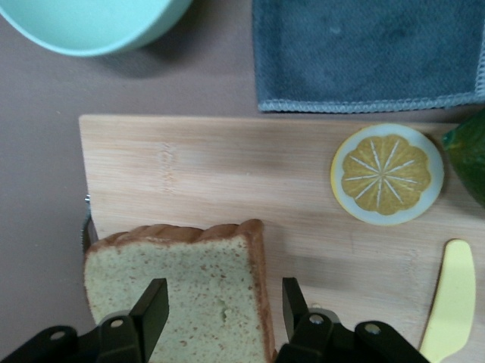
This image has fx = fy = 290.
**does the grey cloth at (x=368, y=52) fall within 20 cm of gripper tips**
Yes

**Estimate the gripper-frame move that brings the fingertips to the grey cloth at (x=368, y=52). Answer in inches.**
Right: 3.1 in, up: 5.2 in, forward: 0.4 in

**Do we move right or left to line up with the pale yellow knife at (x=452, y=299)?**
Right

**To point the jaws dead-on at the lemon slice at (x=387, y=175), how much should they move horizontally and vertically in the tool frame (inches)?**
Right: 3.6 in, up: 2.5 in

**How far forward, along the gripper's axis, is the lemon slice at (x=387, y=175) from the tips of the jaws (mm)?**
6 mm

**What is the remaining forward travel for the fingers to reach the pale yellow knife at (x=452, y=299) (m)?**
0.008 m

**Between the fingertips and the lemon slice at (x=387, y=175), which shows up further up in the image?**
The lemon slice at (x=387, y=175)

